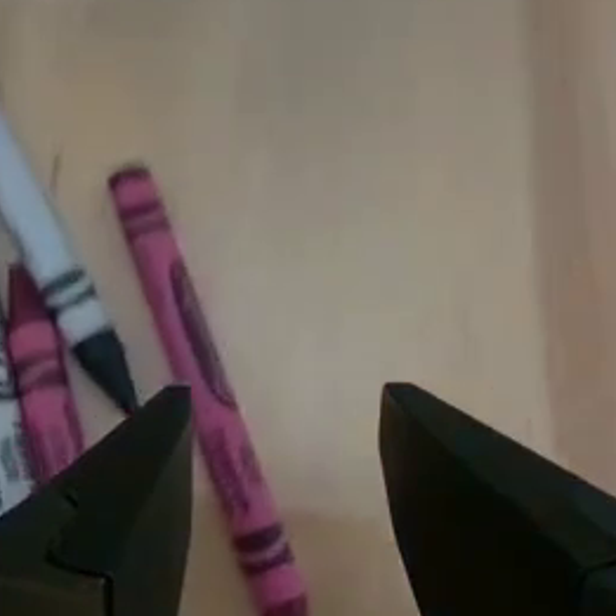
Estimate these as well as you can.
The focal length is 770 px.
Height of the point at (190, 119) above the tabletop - 0.0 cm
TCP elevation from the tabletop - 2.7 cm
